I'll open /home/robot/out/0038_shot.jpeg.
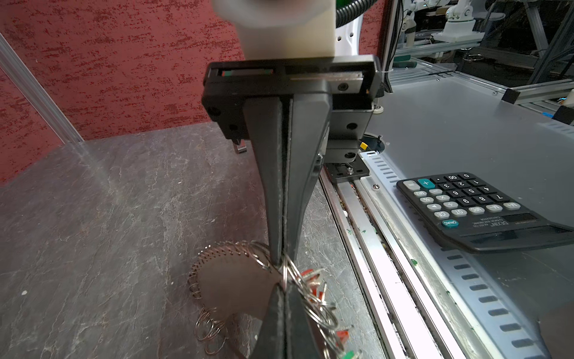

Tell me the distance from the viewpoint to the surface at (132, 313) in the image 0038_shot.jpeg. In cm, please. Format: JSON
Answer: {"answer_cm": 23.2}
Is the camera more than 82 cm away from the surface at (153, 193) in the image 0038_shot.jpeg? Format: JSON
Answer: {"answer": false}
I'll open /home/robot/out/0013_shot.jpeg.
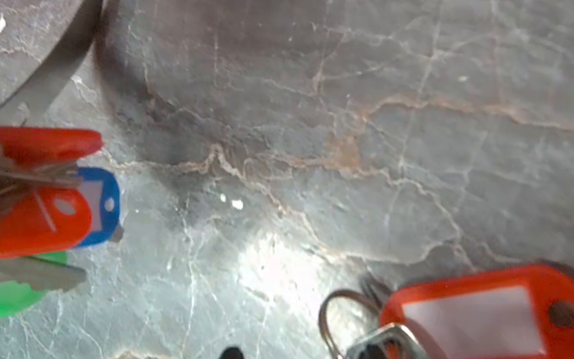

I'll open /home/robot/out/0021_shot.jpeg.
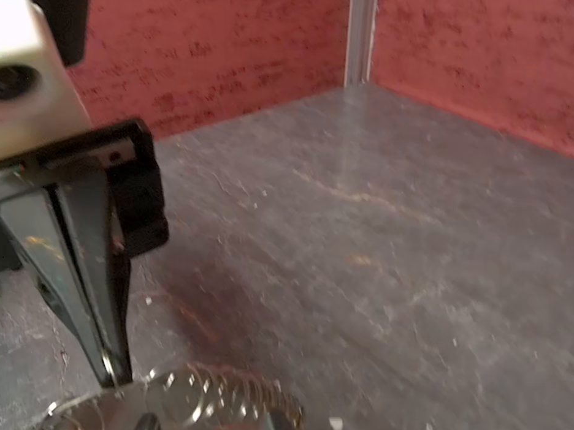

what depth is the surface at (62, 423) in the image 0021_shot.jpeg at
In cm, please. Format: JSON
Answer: {"answer_cm": 13.6}
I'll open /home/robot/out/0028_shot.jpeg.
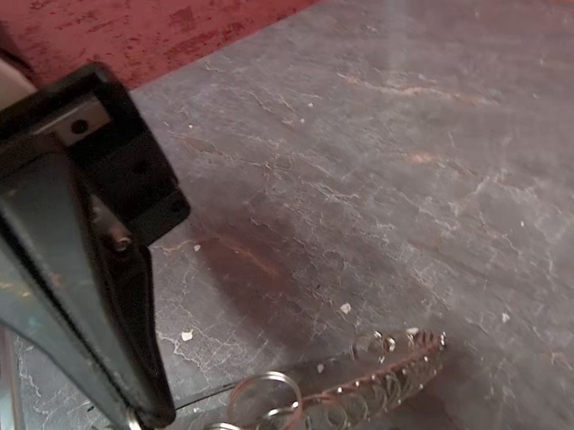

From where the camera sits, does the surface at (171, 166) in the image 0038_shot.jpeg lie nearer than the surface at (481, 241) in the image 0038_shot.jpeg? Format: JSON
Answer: {"answer": false}
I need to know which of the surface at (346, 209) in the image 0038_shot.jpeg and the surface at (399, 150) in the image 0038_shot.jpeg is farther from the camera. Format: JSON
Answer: {"answer": "surface at (399, 150) in the image 0038_shot.jpeg"}
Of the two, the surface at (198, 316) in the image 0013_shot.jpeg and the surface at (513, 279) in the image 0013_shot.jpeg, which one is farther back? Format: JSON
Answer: {"answer": "surface at (198, 316) in the image 0013_shot.jpeg"}
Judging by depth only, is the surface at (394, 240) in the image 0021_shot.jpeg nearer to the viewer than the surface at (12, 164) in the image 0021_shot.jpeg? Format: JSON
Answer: {"answer": false}
